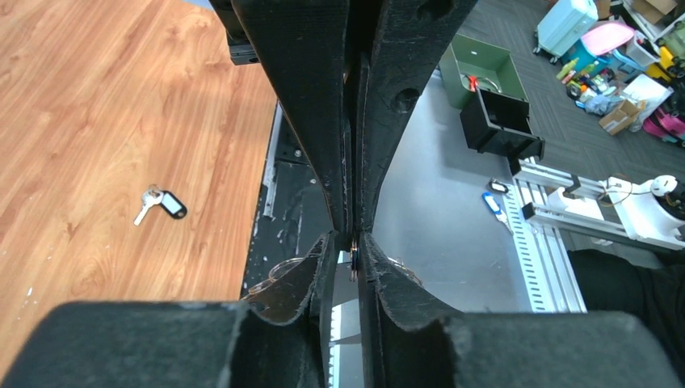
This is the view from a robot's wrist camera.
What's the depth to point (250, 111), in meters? Approx. 0.592 m.
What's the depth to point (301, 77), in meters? Approx. 0.084 m.
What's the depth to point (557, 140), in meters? Approx. 2.536 m.
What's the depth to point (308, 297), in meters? Approx. 0.081 m.
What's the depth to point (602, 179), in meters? Approx. 2.467 m.
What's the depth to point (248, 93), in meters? Approx. 0.613 m.
